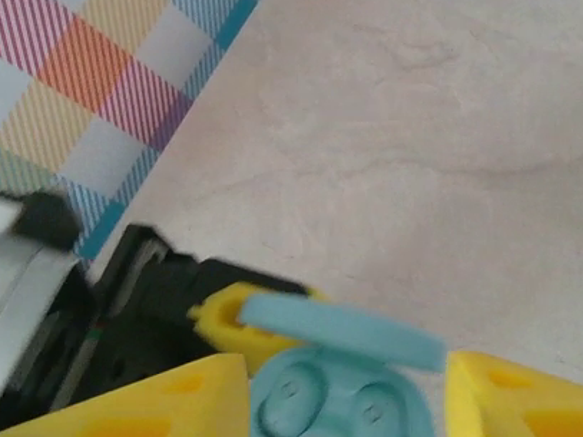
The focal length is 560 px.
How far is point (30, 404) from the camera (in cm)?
15.0
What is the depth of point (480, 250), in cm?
45.9
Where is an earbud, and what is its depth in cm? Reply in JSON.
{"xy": [290, 410], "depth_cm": 16.7}
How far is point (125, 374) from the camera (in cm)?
18.3
